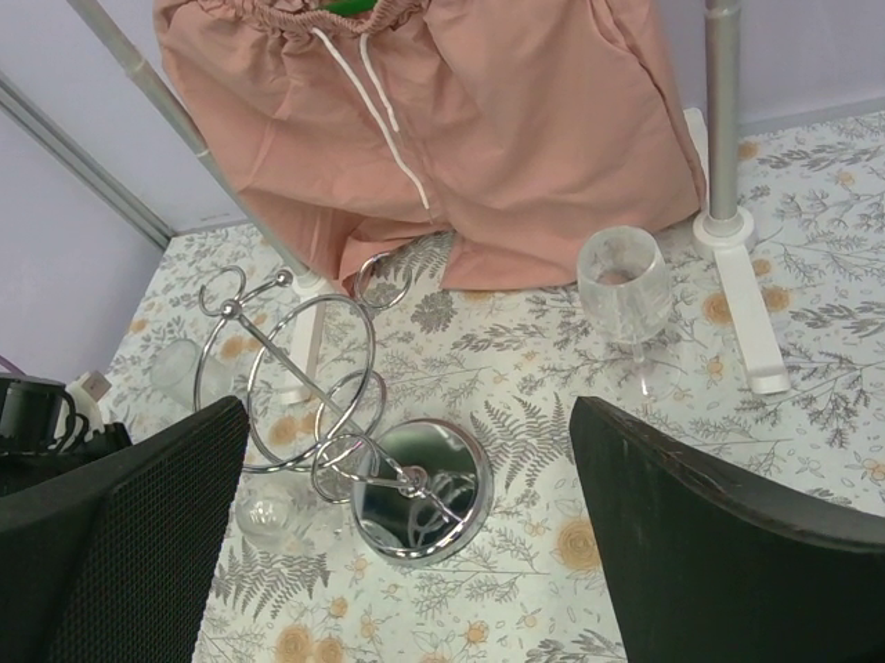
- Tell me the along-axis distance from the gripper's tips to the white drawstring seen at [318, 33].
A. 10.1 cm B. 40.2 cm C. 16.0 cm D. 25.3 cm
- B. 40.2 cm
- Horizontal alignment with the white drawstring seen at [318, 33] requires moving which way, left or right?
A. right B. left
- B. left
